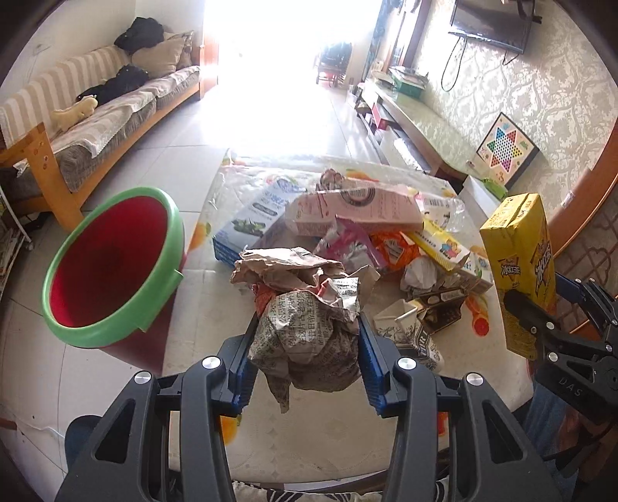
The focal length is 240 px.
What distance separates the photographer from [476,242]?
15.43 inches

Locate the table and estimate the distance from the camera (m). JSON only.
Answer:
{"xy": [317, 436], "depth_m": 0.181}

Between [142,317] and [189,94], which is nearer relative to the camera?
[142,317]

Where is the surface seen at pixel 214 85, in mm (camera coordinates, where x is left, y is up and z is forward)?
(1107, 2040, 2064)

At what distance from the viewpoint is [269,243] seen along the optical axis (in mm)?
289

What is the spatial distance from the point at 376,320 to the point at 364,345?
0.588 feet

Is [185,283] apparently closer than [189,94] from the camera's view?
Yes

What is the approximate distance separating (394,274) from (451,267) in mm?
88

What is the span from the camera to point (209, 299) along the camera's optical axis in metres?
0.25

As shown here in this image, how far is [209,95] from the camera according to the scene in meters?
1.87

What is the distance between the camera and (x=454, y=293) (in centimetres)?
25.8

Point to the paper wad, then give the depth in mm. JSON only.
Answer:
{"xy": [309, 328], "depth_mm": 84}

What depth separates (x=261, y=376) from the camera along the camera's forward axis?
209 millimetres

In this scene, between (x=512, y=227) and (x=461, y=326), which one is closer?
(x=512, y=227)

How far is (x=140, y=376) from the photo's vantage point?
0.06 m

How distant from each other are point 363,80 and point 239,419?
354.0cm

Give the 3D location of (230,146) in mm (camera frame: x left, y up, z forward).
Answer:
(471, 682, 1251)

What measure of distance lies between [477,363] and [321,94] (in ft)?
9.45

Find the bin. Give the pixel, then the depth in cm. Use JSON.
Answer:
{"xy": [112, 267], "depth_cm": 32.1}

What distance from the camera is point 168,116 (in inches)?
58.01
